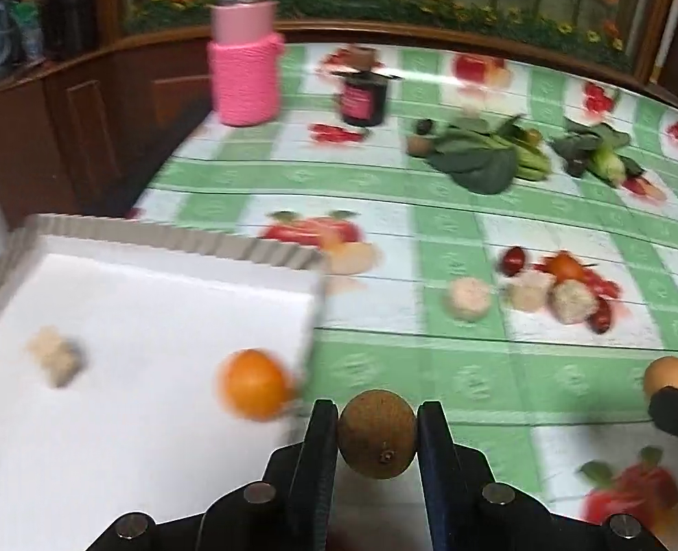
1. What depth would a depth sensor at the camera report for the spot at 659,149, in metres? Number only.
0.536
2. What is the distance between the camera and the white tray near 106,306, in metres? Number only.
0.247
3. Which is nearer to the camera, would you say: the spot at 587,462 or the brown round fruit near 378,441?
brown round fruit near 378,441
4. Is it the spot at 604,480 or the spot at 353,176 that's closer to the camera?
spot at 604,480
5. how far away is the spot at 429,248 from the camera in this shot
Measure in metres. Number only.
0.316
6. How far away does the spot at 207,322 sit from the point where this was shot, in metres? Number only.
0.246
